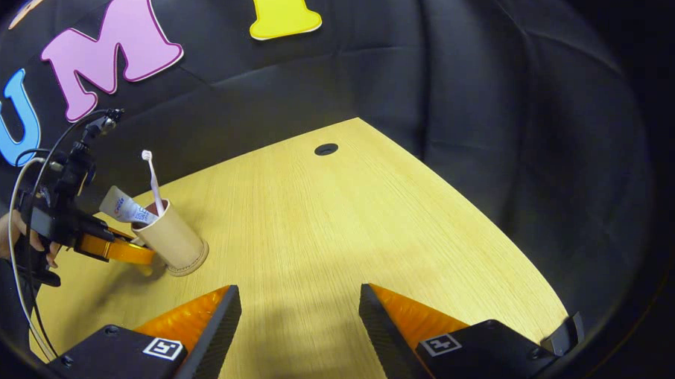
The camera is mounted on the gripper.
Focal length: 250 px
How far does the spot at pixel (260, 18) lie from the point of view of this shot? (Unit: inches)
15.0 inches.

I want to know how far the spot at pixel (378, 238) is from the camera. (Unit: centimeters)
30.9 centimeters.

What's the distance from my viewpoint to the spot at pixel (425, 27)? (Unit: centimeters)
43.8 centimeters.

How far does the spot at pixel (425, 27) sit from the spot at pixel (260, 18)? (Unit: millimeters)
393 millimeters.

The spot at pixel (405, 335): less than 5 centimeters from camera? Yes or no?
No.

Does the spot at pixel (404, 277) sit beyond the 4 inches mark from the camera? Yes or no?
Yes.

